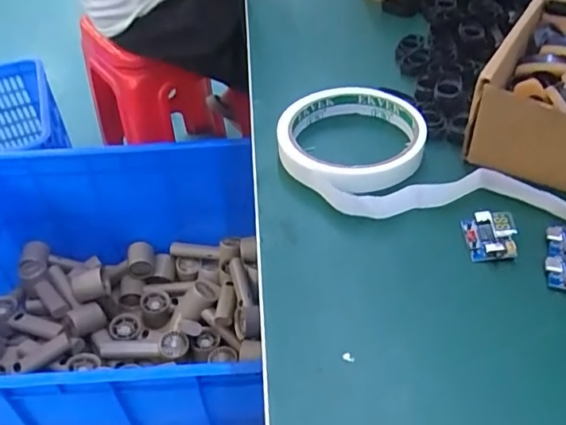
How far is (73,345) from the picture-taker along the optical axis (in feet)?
3.07

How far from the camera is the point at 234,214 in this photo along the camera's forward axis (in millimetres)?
1082

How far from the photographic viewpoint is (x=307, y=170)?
0.31 meters

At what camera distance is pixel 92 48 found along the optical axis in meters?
1.04

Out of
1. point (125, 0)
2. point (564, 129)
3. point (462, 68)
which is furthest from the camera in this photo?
point (125, 0)

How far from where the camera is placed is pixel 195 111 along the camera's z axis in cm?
139.5

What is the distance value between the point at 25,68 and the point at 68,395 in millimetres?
842

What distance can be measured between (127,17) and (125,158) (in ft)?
0.78

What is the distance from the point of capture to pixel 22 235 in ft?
3.54

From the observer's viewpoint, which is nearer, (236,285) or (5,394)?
(5,394)

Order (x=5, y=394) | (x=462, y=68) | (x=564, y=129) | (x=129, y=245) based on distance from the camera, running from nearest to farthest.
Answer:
(x=564, y=129), (x=462, y=68), (x=5, y=394), (x=129, y=245)

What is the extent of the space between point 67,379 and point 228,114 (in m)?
0.85

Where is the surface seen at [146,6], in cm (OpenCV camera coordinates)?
(-23.1, -34.8, 91.2)

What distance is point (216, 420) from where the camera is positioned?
0.73m

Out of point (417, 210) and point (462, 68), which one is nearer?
point (417, 210)

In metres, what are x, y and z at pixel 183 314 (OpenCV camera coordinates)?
(-0.186, 0.190, 1.001)

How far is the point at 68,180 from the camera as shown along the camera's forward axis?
3.286 feet

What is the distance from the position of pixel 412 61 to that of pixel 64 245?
898 millimetres

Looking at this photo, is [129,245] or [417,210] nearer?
[417,210]

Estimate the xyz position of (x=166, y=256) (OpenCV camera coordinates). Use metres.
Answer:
(-0.237, 0.090, 1.096)

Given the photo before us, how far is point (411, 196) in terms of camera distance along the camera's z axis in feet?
0.98

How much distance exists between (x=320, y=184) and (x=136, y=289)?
0.85 meters

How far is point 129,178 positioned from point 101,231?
6.30 inches
